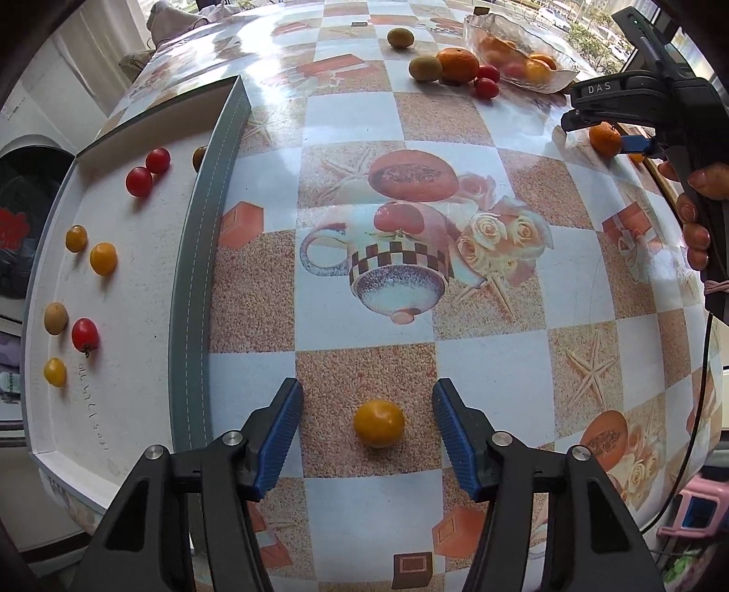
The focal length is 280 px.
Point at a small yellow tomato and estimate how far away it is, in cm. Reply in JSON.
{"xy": [379, 423], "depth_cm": 10.4}
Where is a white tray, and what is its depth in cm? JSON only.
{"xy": [137, 328], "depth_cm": 12.4}
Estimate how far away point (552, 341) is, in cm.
12.8
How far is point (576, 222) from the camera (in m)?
0.145
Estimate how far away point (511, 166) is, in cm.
15.4
